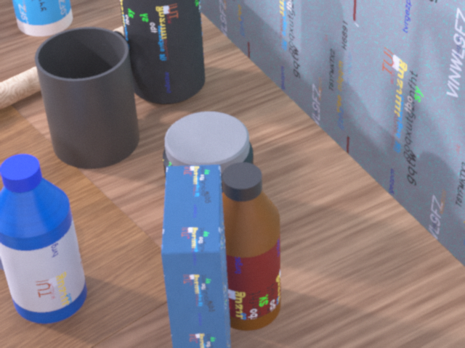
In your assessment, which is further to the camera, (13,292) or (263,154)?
(263,154)

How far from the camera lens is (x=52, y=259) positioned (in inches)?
31.43

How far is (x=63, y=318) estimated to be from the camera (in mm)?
845

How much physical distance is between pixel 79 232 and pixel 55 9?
339 mm

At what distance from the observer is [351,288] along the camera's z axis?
0.862m

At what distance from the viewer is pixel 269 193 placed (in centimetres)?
95.4

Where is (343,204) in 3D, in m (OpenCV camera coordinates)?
(0.104, 0.028, 0.939)

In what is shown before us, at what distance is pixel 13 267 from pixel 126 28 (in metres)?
0.314

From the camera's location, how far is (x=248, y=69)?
110.4cm

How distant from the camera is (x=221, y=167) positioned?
85.0cm

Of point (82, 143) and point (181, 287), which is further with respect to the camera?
point (82, 143)

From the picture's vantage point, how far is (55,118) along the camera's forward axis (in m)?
0.959

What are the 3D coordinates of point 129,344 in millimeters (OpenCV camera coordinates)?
(-84, 141, 825)

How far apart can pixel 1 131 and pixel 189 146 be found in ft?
0.878

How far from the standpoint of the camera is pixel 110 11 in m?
1.202

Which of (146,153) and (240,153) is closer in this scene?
(240,153)

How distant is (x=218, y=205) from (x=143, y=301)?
21.2cm
